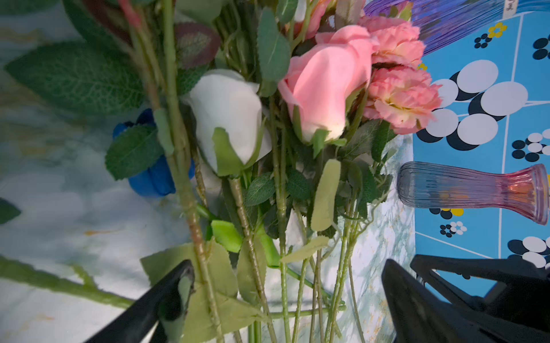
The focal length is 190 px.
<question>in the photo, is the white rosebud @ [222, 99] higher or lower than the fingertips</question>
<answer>Higher</answer>
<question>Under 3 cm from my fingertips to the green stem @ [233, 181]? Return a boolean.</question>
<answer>False</answer>
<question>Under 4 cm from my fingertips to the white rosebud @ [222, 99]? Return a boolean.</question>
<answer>False</answer>
